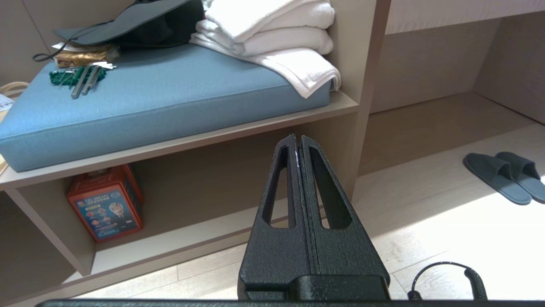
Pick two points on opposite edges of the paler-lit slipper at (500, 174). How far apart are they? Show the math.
Real size ≈ 11.4 cm
Endpoints: (491, 187), (509, 163)
Apparent size = √((509 − 491)² + (187 − 163)²) = 30 px
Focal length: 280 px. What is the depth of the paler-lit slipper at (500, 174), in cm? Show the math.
Depth = focal length × real size / apparent size = 280 × 11.4 / 30 = 106.4 cm
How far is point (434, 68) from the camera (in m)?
1.426
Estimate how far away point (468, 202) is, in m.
0.995
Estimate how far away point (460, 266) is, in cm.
80.3
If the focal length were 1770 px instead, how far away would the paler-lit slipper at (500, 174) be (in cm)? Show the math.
Depth = focal length × real size / apparent size = 1770 × 11.4 / 30 = 672.6 cm
